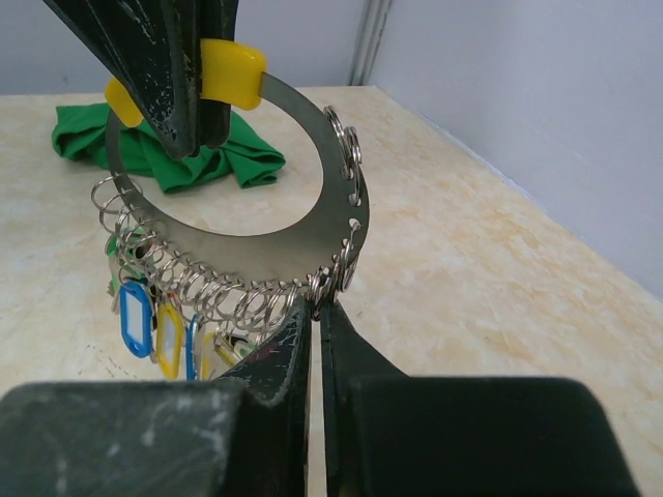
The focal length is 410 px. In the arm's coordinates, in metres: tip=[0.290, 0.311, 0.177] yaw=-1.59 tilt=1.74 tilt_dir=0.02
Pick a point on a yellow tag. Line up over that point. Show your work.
Yellow tag: pixel (169, 321)
Going straight down, the gripper lands at: (321, 306)
Offset right in the picture: about -0.065 m
Offset up in the picture: about 0.032 m (measured in the arm's xy plane; from this camera angle, the point appears below the landing spot)
Picture right, in the arm's axes = (cos(yaw), sin(yaw)) = (cos(-1.59), sin(-1.59)) = (-0.019, -1.000)
Picture up, in the arm's axes = (-sin(yaw), cos(yaw)) = (1.000, -0.019)
Move = offset right * picture right + offset up * picture up = -0.065 * (-0.019, -1.000) + 0.032 * (1.000, -0.019) = (0.033, 0.064) m
Target = tip + move = (0.290, 0.311) + (0.033, 0.064) = (0.323, 0.375) m
Distance to move = sqrt(0.033^2 + 0.064^2) = 0.072 m
Lined up before the move (within 0.02 m)? 0.072 >= 0.02, so no
